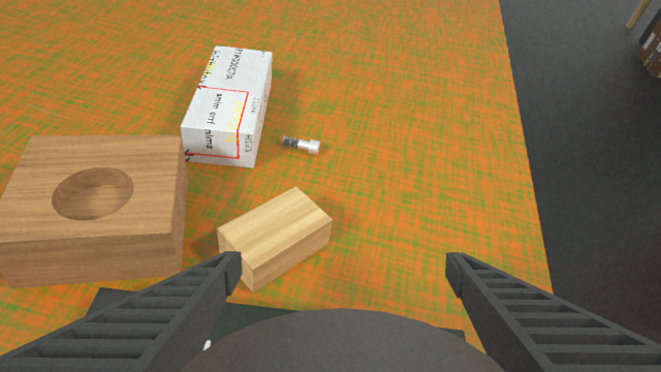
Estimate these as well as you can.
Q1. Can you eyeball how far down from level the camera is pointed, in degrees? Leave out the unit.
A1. 44

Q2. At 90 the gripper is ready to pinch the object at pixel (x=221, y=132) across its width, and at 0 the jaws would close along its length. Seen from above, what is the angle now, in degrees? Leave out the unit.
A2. 89

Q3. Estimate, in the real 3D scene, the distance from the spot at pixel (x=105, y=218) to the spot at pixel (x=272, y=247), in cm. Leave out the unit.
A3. 7.2

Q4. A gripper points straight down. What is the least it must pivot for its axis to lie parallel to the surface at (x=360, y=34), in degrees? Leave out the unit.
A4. 90

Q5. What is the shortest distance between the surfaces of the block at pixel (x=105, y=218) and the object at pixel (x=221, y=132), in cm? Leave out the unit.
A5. 1.4

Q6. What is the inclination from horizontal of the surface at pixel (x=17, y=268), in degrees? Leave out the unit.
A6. 90

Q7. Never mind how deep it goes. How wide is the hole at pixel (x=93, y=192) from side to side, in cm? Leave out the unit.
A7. 3.3

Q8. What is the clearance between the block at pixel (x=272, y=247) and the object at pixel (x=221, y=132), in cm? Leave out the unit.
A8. 4.2

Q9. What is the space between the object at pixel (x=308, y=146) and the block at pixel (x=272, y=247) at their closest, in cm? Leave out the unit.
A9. 4.9

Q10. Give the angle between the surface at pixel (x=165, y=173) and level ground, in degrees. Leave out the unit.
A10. 0

